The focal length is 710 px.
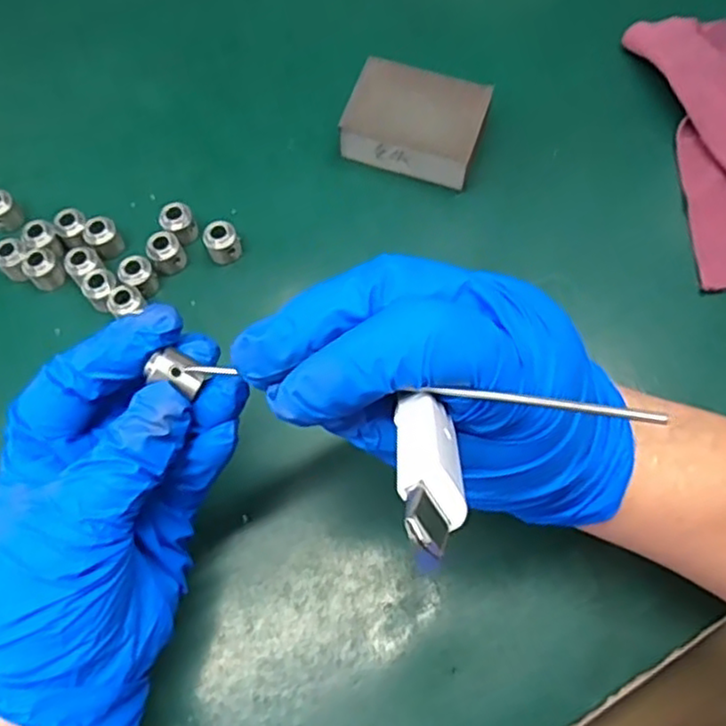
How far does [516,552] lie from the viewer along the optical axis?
0.299 metres

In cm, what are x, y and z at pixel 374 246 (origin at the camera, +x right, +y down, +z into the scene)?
(0.6, -5.9, 36.0)

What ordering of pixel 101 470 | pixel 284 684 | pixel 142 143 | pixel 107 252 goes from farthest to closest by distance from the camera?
pixel 142 143 → pixel 107 252 → pixel 284 684 → pixel 101 470

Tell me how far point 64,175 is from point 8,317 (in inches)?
3.34

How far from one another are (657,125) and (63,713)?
38.0 centimetres

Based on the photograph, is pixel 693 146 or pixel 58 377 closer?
pixel 58 377

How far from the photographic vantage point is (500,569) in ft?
0.970

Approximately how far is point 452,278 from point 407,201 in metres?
0.197

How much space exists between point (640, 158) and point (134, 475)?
303mm

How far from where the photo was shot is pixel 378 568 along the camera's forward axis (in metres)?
0.299

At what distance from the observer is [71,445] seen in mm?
239

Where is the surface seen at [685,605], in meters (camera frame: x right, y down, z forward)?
(0.132, 0.099, 0.289)

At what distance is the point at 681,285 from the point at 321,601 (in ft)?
0.754

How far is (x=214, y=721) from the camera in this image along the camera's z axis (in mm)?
279

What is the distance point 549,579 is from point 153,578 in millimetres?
160

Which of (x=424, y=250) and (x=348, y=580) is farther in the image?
(x=424, y=250)

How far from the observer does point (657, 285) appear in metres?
0.350

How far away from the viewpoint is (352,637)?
0.950 ft

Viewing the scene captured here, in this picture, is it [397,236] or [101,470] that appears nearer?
[101,470]

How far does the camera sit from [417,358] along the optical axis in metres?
0.167

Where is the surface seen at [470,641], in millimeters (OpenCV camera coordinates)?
(43, 113, 286)

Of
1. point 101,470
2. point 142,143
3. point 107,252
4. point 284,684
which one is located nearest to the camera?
point 101,470

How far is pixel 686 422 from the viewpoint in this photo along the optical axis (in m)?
0.250
